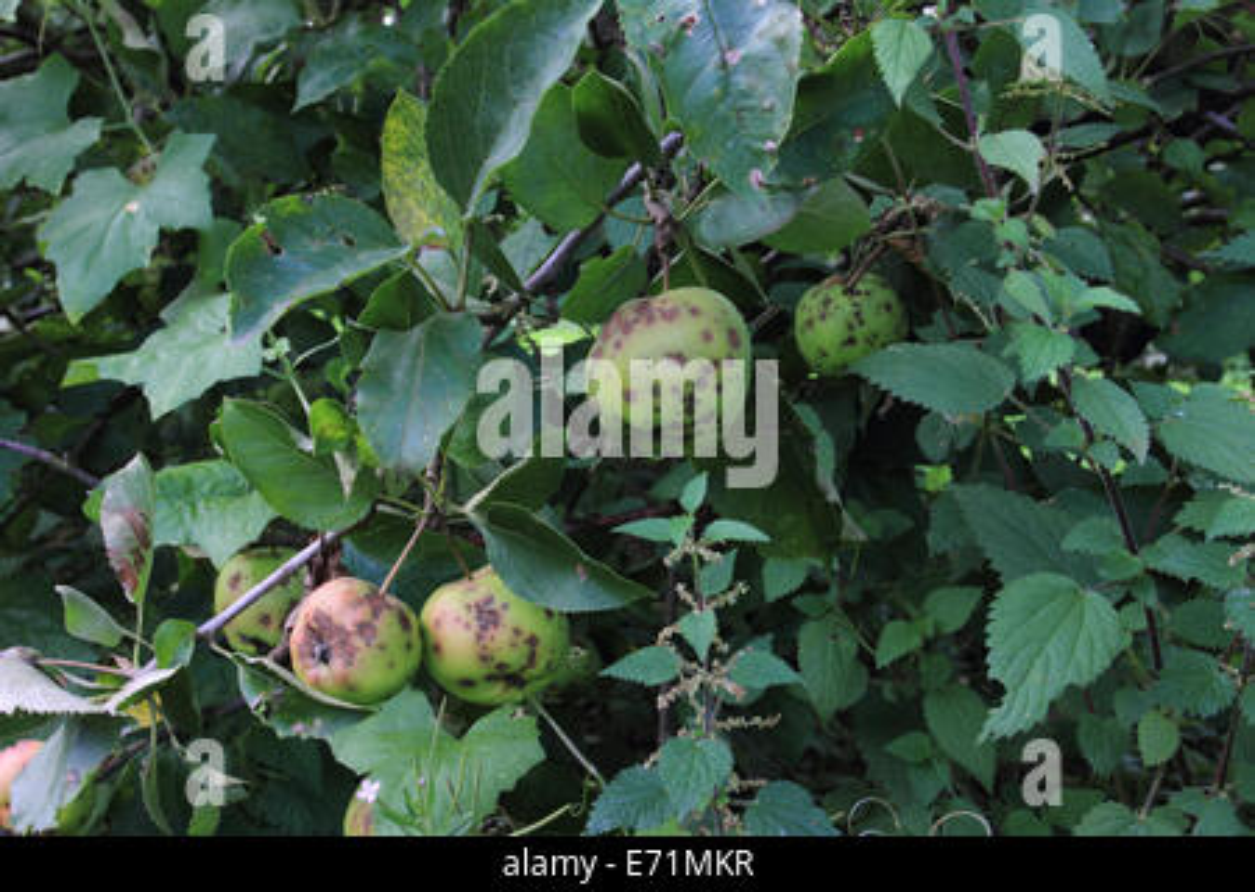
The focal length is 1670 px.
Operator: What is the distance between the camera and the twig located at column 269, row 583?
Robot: Roughly 57.5 centimeters from the viewpoint.
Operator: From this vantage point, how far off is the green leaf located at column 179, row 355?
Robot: I'd say 72.4 centimeters.
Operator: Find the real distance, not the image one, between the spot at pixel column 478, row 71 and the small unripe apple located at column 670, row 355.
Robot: About 10.6 centimeters apart.
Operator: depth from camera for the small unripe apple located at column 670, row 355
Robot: That's 52.5 centimeters.
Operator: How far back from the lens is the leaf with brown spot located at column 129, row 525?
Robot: Estimated at 60.1 centimeters.
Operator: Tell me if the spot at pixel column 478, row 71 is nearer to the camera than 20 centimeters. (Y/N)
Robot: N
